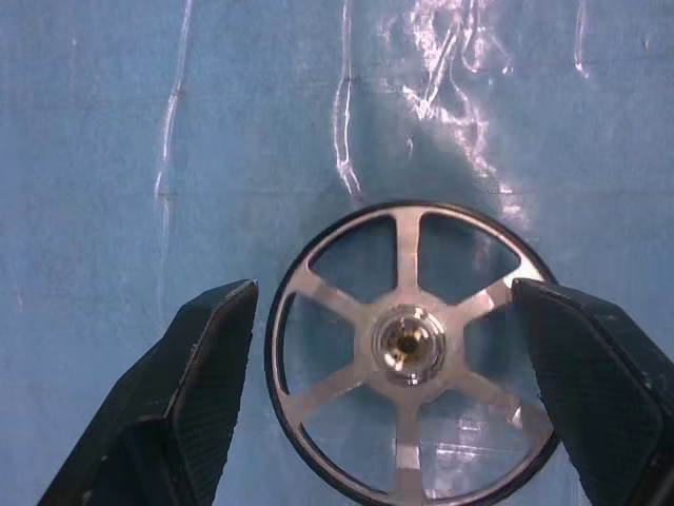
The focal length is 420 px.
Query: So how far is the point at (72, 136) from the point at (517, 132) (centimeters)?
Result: 16.4 cm.
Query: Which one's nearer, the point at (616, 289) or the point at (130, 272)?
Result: The point at (616, 289).
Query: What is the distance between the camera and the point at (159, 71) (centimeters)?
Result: 15.1 cm.
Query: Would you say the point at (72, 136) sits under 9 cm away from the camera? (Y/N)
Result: N.
